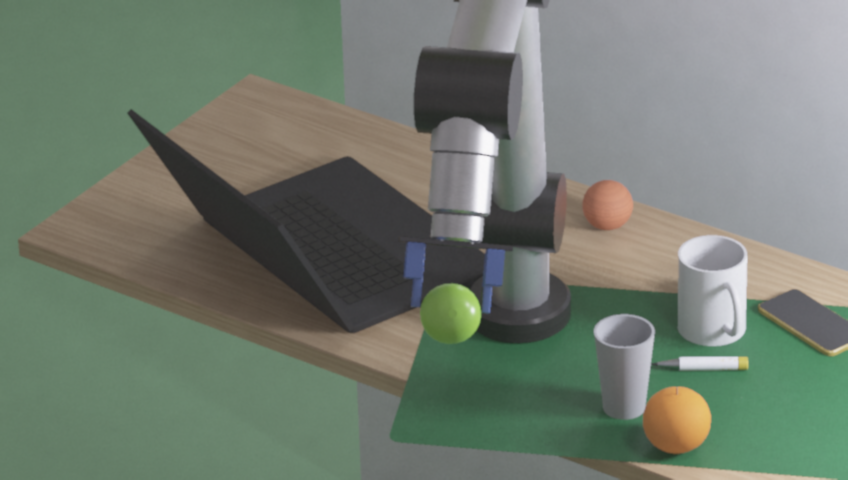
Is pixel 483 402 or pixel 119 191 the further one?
pixel 119 191

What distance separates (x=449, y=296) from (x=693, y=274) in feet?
1.758

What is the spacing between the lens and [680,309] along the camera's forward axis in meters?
4.973

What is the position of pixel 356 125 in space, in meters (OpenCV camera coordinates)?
(-0.093, -0.159, 5.451)

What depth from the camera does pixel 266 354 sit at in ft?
21.503

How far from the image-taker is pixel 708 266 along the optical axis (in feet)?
16.412

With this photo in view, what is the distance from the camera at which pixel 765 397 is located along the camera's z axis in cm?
486.9

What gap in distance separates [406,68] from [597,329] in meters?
1.021

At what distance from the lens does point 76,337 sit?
6.612m

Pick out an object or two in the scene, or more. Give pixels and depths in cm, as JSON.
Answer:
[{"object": "cup", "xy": [624, 363], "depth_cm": 478.2}, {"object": "laptop", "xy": [329, 233], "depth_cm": 519.4}]

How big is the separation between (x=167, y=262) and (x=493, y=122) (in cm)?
81.8

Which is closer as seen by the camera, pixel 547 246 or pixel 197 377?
pixel 547 246

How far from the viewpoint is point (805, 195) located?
5405mm

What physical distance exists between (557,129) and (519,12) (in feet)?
3.348

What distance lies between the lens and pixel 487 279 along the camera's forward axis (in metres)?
4.506

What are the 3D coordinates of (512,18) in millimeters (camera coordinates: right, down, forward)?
(103, -258, 4583)

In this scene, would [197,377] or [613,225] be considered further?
[197,377]

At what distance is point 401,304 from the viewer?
5045 millimetres
